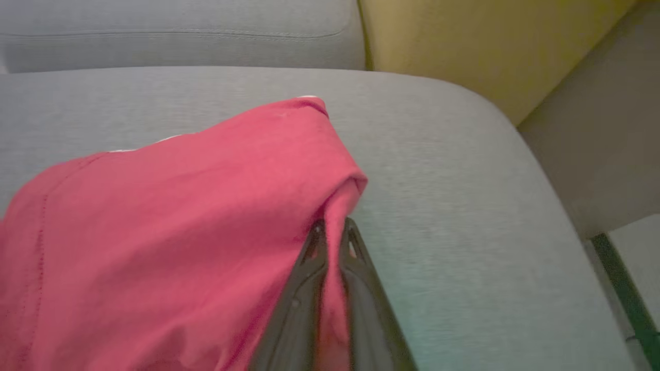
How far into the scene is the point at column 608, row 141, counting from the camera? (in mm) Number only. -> 369
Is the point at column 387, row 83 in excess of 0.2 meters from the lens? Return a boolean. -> true
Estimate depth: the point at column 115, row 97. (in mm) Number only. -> 223
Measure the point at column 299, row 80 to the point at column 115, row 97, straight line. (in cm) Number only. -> 17.0
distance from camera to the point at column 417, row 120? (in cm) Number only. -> 25.1
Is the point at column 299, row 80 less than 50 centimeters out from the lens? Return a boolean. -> true
